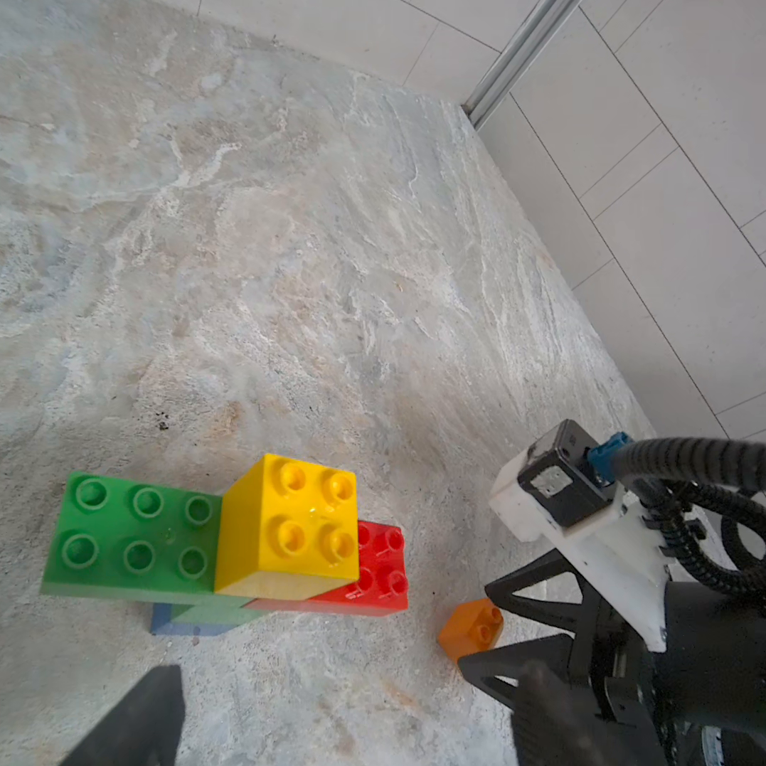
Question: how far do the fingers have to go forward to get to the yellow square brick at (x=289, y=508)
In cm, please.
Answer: about 4.4 cm

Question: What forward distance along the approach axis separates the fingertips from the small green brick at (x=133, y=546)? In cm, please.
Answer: about 4.5 cm

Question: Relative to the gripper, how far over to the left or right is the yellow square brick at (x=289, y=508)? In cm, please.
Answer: 1.6 cm left

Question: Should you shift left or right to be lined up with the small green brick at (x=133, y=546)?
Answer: left

